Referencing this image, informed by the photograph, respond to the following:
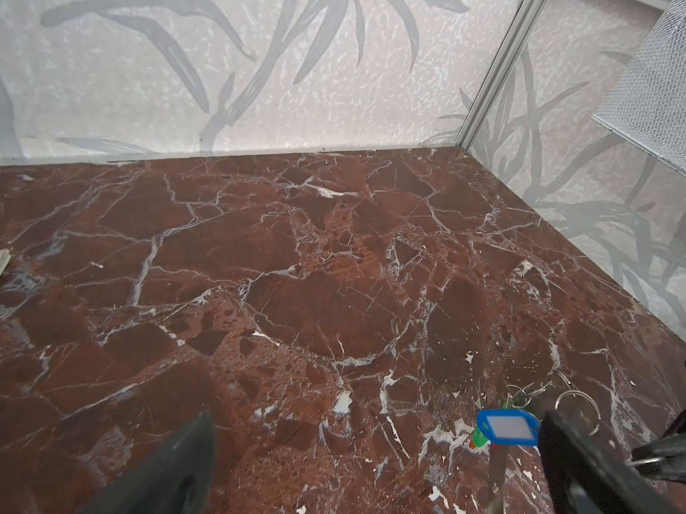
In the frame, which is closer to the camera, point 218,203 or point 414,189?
point 218,203

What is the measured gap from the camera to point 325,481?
25.9cm

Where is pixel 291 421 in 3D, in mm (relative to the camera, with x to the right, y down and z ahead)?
(-40, 126, 283)

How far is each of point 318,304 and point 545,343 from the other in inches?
11.77

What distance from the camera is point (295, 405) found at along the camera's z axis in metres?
0.29

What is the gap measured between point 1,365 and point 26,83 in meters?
0.29

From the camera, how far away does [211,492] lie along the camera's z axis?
24.2 cm

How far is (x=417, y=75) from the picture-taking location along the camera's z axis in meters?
0.63

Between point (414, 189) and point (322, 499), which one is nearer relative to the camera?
point (322, 499)

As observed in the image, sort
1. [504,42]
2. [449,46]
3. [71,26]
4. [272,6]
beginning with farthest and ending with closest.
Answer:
1. [504,42]
2. [449,46]
3. [272,6]
4. [71,26]

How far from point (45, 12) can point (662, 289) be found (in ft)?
3.10

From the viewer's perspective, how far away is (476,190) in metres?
0.64

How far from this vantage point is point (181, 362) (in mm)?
295

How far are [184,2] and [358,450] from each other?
486mm

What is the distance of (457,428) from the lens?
1.009 feet

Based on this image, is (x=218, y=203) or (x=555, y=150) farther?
(x=555, y=150)

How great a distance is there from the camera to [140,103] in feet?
1.46

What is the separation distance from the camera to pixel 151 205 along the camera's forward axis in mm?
400

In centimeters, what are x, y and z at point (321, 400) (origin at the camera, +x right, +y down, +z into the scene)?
(-1.7, 11.7, 29.9)

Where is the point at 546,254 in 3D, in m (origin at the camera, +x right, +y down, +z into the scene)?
(0.366, -0.005, 0.553)

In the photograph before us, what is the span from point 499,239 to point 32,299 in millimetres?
582

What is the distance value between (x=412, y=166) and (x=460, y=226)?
168 millimetres

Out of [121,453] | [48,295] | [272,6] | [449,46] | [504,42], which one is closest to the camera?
[121,453]
